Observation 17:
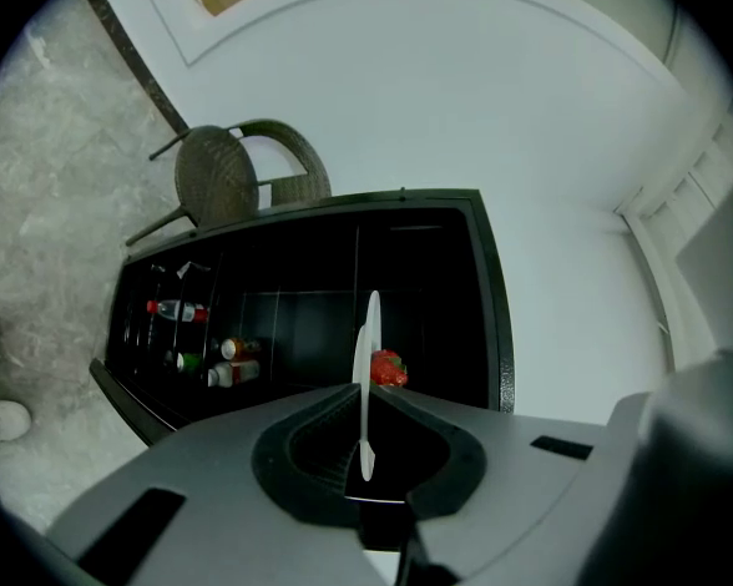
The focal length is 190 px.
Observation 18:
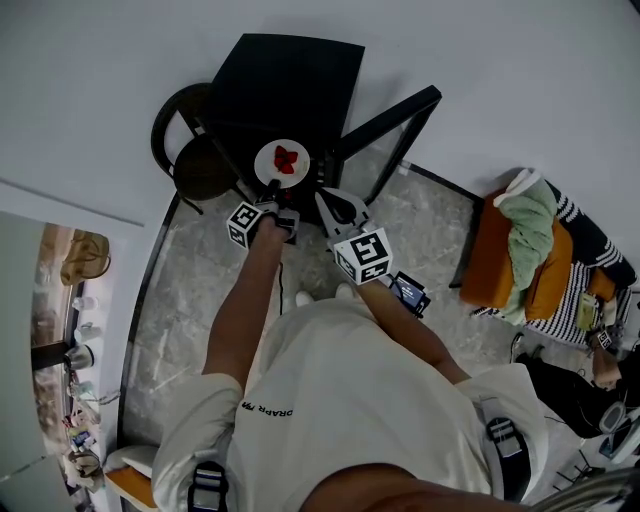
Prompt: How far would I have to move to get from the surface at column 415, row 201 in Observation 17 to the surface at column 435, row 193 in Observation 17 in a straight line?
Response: 32 millimetres.

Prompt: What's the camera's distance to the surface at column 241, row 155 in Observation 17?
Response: 554 millimetres.

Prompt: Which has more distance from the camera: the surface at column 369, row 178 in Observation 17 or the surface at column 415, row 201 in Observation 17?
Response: The surface at column 369, row 178 in Observation 17.

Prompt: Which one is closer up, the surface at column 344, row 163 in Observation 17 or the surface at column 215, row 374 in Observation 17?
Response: The surface at column 215, row 374 in Observation 17.

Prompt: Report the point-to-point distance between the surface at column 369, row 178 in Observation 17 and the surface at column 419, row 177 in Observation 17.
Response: 239 millimetres.

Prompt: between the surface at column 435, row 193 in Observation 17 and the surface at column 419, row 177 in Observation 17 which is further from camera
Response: The surface at column 419, row 177 in Observation 17.

